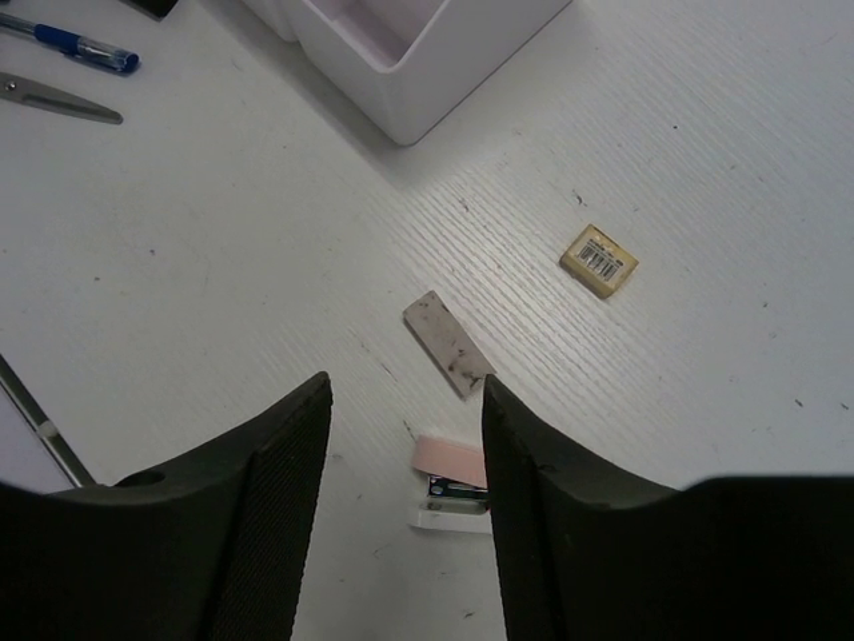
[request] Measured only along the gripper's pointing direction, how far away from the fingertips is the pink-white eraser at (447, 458)? Reply in plain English.
[reply] 2.6 cm more.
[request] The pink-white eraser at (447, 458) sits on which side of the fingers, left or right? Reply in plain English.
[reply] My answer: right.
